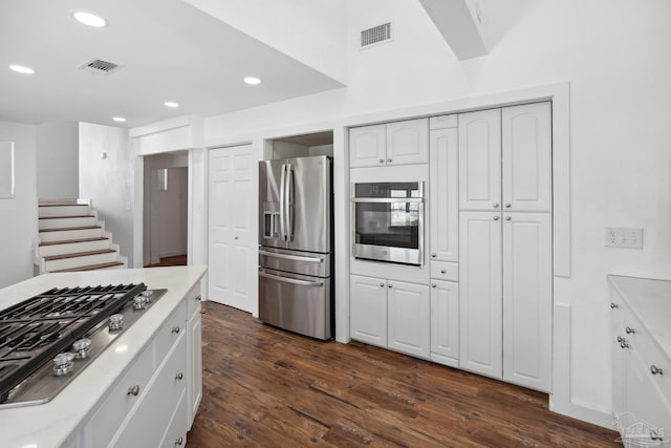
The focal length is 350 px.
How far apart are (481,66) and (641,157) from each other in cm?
115

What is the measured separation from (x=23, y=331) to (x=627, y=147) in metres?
2.95

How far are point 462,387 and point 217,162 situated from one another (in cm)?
366

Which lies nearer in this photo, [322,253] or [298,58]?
[298,58]

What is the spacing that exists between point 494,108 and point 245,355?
2.79 metres

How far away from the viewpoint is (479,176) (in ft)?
8.53

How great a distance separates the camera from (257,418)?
7.16 feet

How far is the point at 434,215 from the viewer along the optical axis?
2818 millimetres

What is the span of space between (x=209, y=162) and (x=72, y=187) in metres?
4.89

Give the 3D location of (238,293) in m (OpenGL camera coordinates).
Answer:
(-1.18, -0.84, -4.32)

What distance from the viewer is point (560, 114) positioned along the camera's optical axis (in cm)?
221

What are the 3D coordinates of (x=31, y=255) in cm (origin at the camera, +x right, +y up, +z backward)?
(-418, -43, -487)

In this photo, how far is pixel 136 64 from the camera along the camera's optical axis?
268 cm

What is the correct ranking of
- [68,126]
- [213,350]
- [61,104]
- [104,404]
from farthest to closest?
[68,126]
[61,104]
[213,350]
[104,404]

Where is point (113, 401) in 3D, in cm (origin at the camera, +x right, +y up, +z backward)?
(-64, -51, -101)

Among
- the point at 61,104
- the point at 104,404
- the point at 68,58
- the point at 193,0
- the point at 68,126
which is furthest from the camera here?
the point at 68,126

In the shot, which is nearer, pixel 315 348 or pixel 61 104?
pixel 315 348

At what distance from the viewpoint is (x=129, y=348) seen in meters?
1.13

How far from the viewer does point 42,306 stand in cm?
149

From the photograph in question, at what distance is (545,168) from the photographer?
2.34m

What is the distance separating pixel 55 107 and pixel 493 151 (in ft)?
14.8

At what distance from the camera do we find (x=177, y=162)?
6109 mm

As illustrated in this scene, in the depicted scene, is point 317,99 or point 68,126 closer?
point 317,99
